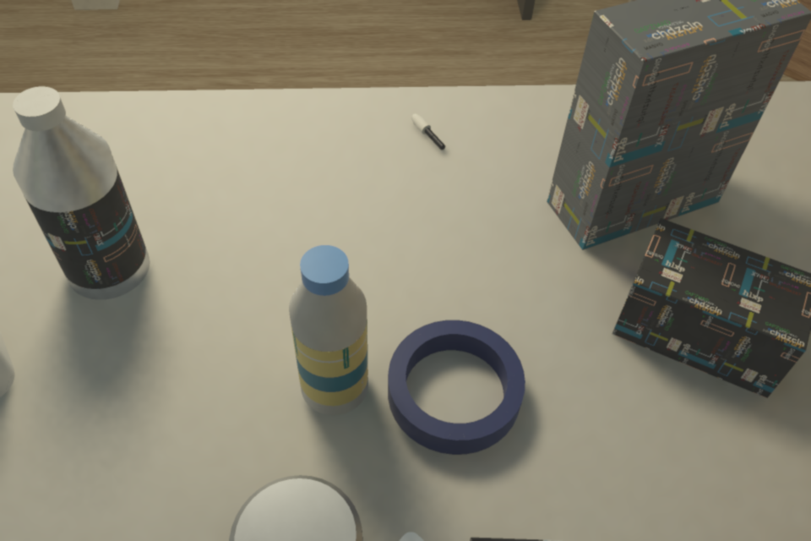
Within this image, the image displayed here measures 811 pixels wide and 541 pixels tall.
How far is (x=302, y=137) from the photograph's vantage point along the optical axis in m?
0.778

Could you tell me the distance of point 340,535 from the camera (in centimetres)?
50.6

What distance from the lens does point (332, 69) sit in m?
2.266

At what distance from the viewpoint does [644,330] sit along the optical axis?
624mm

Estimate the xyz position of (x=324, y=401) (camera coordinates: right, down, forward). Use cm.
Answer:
(-5.9, 9.6, 58.0)

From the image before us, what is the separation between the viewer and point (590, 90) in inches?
24.01

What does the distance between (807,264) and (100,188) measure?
588mm

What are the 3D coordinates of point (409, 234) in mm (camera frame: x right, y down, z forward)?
(3, -32, 706)

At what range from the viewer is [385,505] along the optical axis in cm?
55.5

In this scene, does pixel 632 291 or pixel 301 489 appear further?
pixel 632 291

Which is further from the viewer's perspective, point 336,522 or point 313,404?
point 313,404

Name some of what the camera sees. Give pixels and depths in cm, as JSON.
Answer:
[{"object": "plug", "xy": [427, 130], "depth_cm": 77.7}, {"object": "box", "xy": [718, 308], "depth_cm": 57.8}]

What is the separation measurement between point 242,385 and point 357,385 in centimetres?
9.5

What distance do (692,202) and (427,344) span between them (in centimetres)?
28.8

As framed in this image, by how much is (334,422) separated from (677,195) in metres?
0.358

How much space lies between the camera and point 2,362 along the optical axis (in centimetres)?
58.7

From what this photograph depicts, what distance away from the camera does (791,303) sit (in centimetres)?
58.3

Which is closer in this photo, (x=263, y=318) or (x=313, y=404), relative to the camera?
(x=313, y=404)
